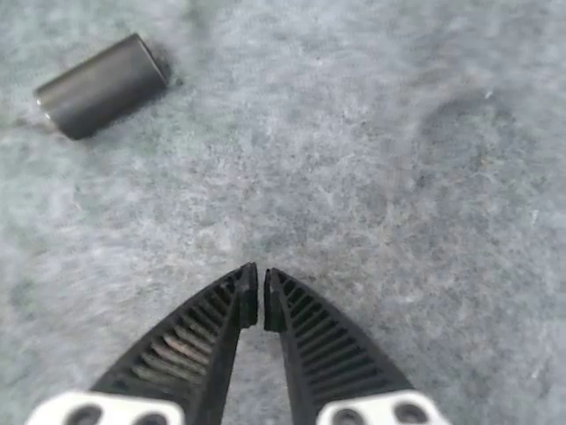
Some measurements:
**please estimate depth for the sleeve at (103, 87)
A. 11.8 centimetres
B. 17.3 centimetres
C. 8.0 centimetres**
A

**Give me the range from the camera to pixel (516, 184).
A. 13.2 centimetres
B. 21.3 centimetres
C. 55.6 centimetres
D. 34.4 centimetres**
A

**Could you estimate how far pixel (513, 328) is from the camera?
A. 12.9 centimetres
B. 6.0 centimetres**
A

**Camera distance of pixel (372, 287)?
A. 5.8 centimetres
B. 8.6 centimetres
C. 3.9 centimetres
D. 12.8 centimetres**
D

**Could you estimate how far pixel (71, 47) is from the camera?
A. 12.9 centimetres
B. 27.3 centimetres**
A

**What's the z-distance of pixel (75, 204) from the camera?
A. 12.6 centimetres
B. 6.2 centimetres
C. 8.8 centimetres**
A

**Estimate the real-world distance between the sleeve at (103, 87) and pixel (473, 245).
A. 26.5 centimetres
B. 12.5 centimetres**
B

